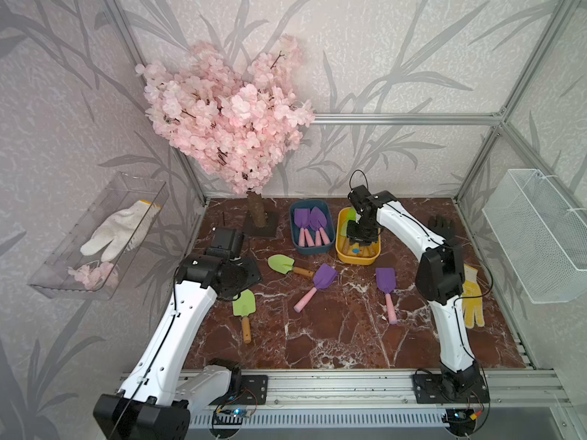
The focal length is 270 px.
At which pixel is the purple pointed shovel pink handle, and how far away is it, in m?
(318, 219), 1.135 m
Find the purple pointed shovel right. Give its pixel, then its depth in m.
(316, 216), 1.135 m
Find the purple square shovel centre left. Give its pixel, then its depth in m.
(310, 242), 1.041 m
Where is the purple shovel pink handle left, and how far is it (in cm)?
(301, 216), 113.2 cm
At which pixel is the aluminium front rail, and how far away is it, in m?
(393, 387), 0.766 m
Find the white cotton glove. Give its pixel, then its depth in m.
(126, 227), 0.711 m
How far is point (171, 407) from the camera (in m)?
0.43
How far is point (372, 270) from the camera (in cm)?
99.1
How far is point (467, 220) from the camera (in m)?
1.21
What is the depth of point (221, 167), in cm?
81.0
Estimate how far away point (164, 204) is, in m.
0.79
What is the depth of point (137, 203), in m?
0.77
